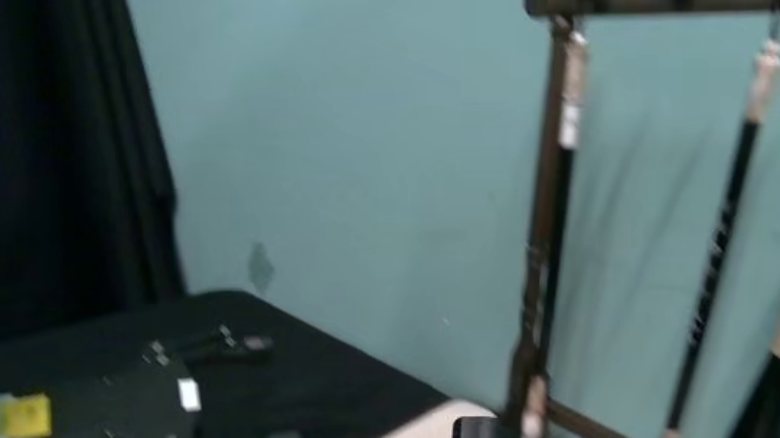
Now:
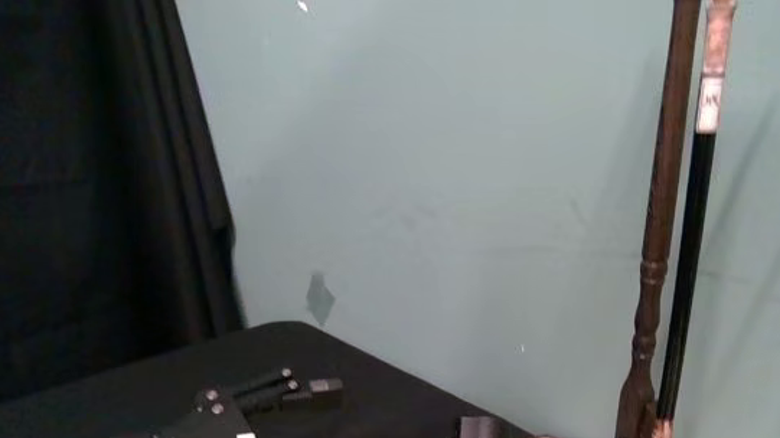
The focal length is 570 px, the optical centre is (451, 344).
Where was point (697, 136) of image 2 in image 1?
[560, 150]
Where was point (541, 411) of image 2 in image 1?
[453, 374]
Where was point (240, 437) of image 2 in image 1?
[182, 383]
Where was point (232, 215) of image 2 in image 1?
[175, 186]
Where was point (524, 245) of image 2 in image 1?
[445, 227]
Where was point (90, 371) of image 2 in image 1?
[25, 332]
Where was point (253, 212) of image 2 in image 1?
[195, 181]
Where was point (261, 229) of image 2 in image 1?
[203, 199]
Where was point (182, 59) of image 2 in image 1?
[124, 24]
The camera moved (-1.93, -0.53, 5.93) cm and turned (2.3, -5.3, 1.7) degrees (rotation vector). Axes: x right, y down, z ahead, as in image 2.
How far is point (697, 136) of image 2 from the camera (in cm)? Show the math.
Match in image 1: (560, 150)
Lens distortion: small
Corrected for the turn = (560, 150) rotated by (-2.3, 5.3, -1.7) degrees = (608, 167)
Shift in x = 608 - 697 = -89 px
Pixels from centre = 608 - 451 = 157 px
Depth = (focal length * move right - pixels from centre * move ahead) / shift = (570 * (-1.93) - 157 * 5.93) / (-89) = (-1100.1 - 931.01) / (-89) = -2031.11 / (-89) = 22.8 cm
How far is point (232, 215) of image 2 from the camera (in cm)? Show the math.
Match in image 1: (175, 186)
Lens distortion: small
Corrected for the turn = (175, 186) rotated by (-2.3, 5.3, -1.7) degrees = (236, 223)
Shift in y = 223 - 215 = 8 px, too small to triangulate
Depth ≈ 86.4 cm
